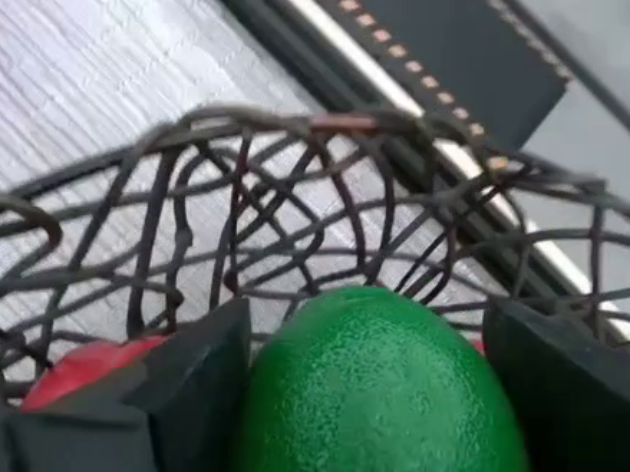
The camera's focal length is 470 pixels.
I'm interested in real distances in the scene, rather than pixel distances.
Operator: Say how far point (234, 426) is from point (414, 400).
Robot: approximately 3.4 centimetres
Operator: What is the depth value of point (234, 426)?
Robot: approximately 8.5 centimetres
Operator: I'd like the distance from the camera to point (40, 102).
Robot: approximately 20.8 centimetres
